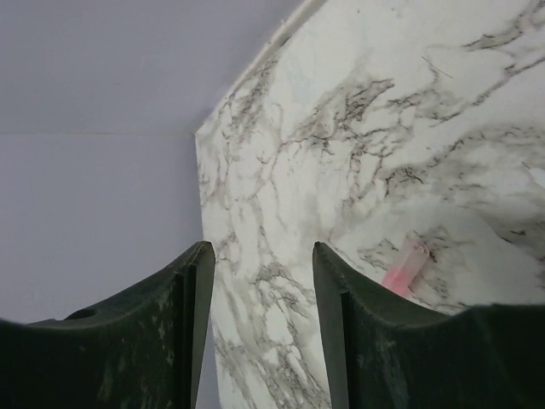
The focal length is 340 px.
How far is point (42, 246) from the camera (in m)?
0.517
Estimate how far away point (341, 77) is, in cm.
21.1
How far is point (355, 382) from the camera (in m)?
0.071
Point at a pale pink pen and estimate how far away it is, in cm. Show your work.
Location: (413, 255)
Edge pixels: (396, 258), (419, 271)
Apparent span = √((419 - 396)² + (271 - 258)²) = 26 px
Physical span ≈ 1.4 cm
Distance from the camera = focal length · physical span / apparent span = 340 · 1.4 / 26 = 18.3 cm
